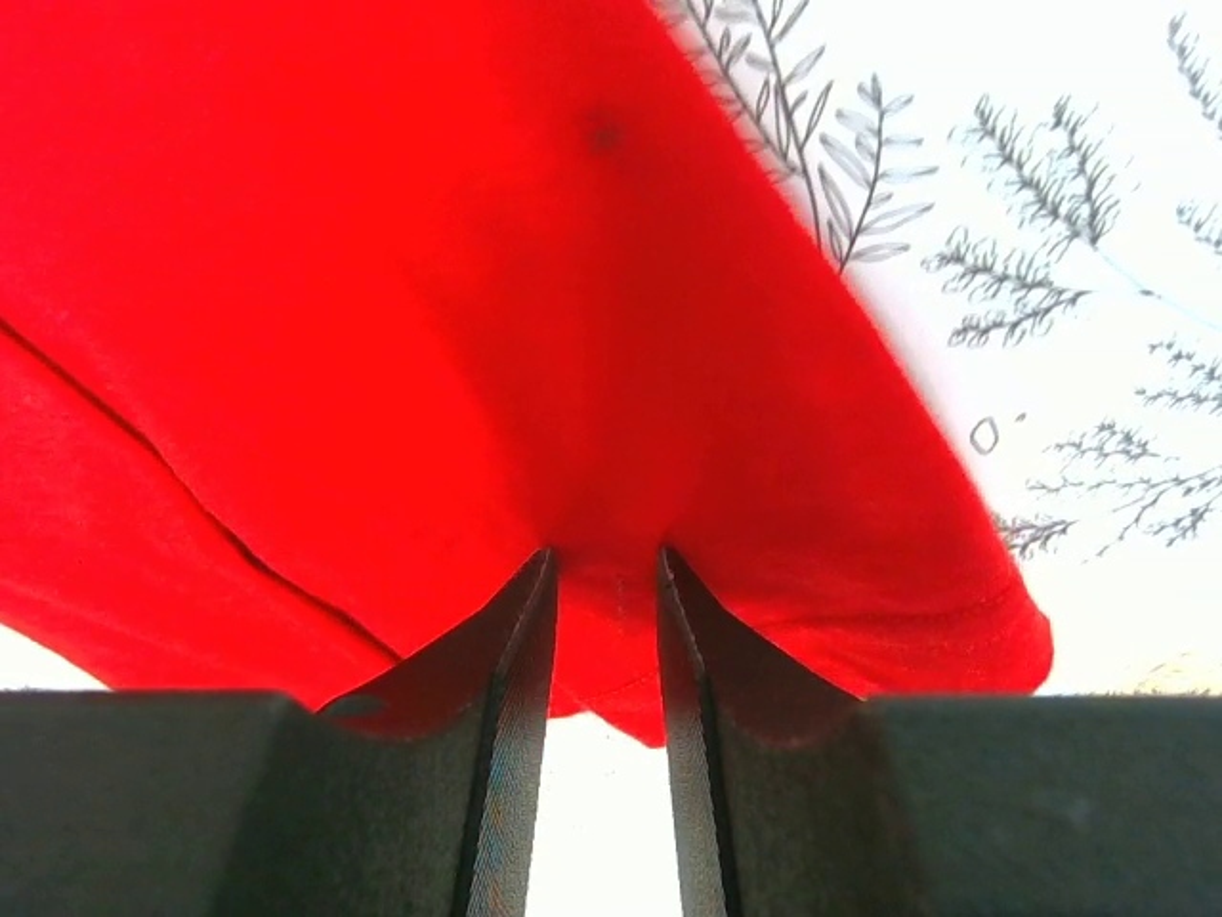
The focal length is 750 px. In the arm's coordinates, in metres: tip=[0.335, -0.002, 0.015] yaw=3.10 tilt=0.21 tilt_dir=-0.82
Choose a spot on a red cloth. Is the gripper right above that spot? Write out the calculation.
Red cloth: at (392, 297)
Going straight down, the gripper lands at: (604, 563)
Gap right in the image ≈ -0.032 m
Gap up in the image ≈ 0.058 m
Image right, in the arm's axes = (cos(yaw), sin(yaw)) = (cos(3.10), sin(3.10)) = (-0.999, 0.042)
Image up, in the arm's axes = (-sin(yaw), cos(yaw)) = (-0.042, -0.999)
Move = gap right · image right + gap up · image up = -0.032 · (-0.999, 0.042) + 0.058 · (-0.042, -0.999) = (0.030, -0.059) m
Target = tip + move = (0.335, -0.002) + (0.030, -0.059) = (0.365, -0.061) m
Length of the move = √(0.030² + (-0.059)²) = 0.066 m
Lined up (within 0.02 m)? 0.066 ≥ 0.02, so no
